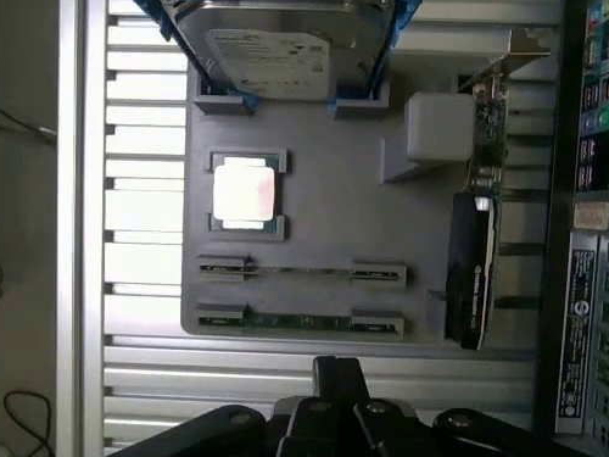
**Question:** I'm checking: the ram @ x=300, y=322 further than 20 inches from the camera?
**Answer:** No.

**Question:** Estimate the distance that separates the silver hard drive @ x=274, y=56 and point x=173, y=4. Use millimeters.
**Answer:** They're about 64 millimeters apart.

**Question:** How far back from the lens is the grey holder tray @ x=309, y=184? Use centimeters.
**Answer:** About 34.5 centimeters.

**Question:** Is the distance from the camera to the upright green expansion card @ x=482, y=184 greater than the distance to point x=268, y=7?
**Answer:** Yes.

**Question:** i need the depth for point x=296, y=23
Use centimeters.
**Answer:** I'd say 21.4 centimeters.

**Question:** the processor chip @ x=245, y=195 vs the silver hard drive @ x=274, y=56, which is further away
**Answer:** The processor chip lies farther out.

